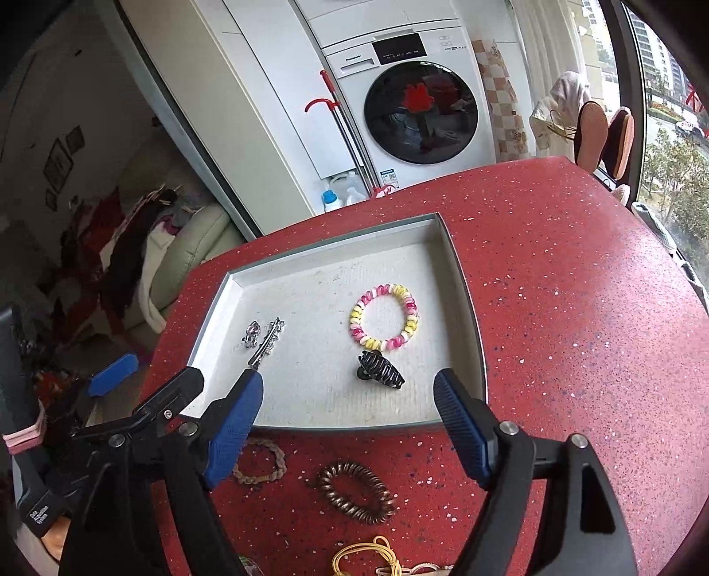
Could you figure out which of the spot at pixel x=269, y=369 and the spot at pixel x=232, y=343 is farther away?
the spot at pixel x=232, y=343
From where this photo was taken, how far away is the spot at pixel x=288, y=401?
approximately 0.231 m
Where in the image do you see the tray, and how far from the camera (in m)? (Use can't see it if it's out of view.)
x=461, y=286, 0.211 m
